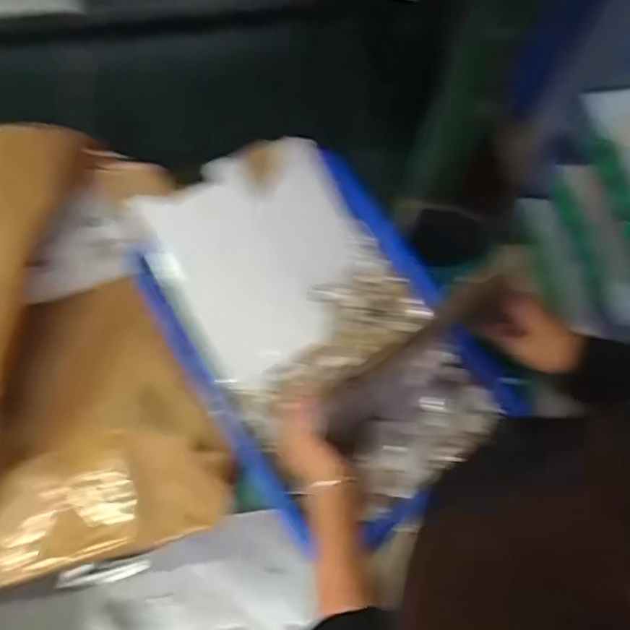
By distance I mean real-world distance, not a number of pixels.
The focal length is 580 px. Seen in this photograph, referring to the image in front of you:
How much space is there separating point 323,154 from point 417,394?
0.32m

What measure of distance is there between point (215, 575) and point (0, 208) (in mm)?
881

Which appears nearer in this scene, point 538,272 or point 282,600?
point 538,272

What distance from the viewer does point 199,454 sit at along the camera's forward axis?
0.58 m

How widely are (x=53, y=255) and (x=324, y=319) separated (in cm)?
34.1

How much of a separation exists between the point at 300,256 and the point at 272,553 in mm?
723

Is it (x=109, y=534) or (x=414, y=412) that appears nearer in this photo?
(x=109, y=534)

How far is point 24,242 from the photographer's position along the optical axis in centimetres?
58.4

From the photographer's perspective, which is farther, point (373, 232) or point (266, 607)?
point (266, 607)

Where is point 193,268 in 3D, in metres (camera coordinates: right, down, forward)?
(-0.152, -0.058, 0.721)

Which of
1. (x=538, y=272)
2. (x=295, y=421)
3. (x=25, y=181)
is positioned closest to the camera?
(x=25, y=181)

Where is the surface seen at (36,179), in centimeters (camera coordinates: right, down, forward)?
(-27.0, -13.1, 56.0)

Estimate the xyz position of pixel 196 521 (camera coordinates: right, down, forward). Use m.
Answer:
(-0.117, 0.204, 0.570)

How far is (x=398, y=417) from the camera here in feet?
2.24

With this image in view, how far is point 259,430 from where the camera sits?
0.67m

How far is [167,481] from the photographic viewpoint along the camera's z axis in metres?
0.57

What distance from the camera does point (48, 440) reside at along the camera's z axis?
74.4 cm

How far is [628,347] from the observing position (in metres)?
0.56

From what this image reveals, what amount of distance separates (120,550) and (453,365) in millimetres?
422

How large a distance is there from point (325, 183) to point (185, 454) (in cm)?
37.8

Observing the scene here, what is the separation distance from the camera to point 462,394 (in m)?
0.69

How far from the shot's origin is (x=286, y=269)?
2.404 ft

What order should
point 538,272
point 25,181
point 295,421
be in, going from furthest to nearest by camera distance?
point 538,272 → point 295,421 → point 25,181
